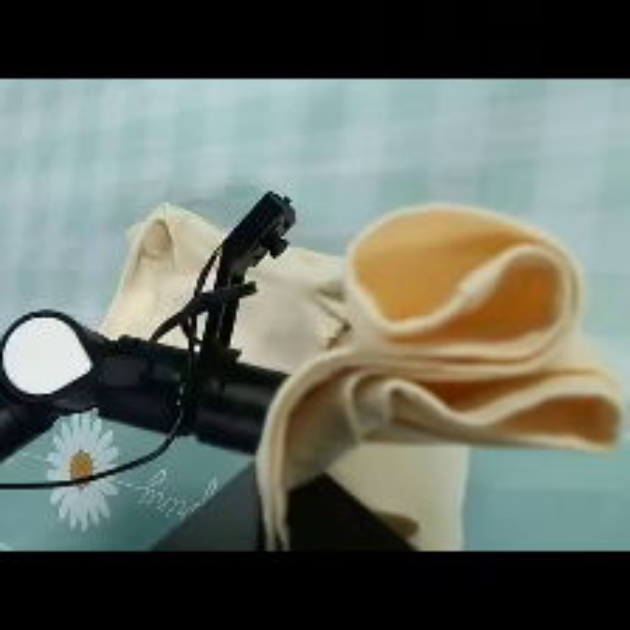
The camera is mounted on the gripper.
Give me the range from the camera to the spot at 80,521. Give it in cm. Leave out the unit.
65.3
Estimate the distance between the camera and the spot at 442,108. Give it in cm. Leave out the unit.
45.9
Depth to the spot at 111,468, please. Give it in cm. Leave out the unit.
63.8
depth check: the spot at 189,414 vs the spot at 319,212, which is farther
spot at 319,212
